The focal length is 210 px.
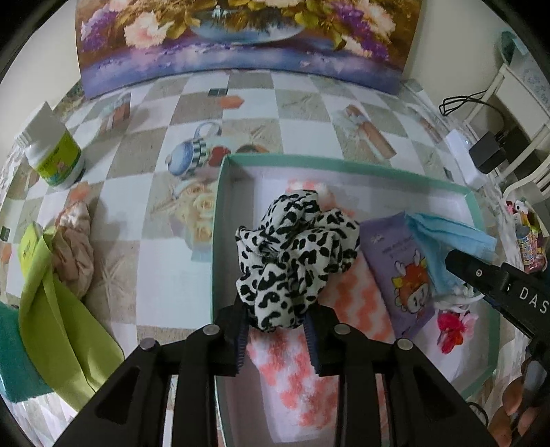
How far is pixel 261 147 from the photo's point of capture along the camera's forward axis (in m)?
0.190

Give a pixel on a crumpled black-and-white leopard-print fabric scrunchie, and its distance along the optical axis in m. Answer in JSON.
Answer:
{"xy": [295, 258], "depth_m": 0.094}

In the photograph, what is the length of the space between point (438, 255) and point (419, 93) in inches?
17.12

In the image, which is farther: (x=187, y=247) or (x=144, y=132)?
(x=144, y=132)

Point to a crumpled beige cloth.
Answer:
(75,254)

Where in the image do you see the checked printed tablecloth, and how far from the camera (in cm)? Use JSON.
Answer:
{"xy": [161, 248], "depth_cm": 14.7}

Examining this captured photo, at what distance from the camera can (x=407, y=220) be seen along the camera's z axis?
0.495ft

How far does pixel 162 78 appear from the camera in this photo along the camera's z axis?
0.236m

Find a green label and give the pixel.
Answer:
(57,158)

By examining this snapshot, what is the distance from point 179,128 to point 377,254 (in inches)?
8.92

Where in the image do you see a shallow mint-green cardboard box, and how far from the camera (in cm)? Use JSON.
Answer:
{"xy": [343, 163], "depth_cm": 15.9}

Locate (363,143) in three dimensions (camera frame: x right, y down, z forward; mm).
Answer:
(103, -107, 211)

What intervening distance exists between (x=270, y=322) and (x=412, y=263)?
115 mm

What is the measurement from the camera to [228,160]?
145 mm

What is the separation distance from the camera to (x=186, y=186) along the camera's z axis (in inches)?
6.59

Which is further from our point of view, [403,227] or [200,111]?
[200,111]

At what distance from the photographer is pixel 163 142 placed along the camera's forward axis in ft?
0.603

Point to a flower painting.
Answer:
(240, 37)

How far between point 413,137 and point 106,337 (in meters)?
0.425

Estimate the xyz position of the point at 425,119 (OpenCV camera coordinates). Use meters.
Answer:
(0.285, -0.220, 0.276)

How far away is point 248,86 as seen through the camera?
0.757 feet

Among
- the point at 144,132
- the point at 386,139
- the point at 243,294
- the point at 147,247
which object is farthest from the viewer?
the point at 386,139

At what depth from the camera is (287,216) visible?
0.099m
